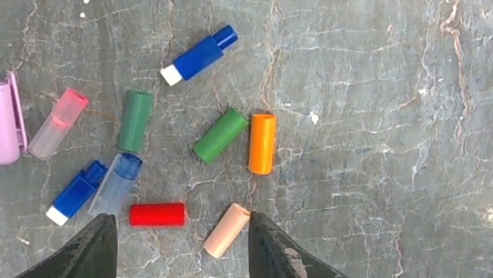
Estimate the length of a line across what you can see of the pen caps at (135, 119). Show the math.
True size ≈ 3.2 cm
Edge pixels: (128, 151), (142, 90)
Size in the image = √((142 − 128)² + (151 − 90)²) = 63 px
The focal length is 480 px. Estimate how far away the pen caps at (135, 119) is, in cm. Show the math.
Distance = focal length × true size / size in the image = 480 × 3.2 / 63 = 24.4 cm
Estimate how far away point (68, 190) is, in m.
0.253
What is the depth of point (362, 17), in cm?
24.2
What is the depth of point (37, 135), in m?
0.248
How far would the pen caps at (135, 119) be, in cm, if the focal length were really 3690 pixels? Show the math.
Distance = focal length × true size / size in the image = 3690 × 3.2 / 63 = 187.4 cm
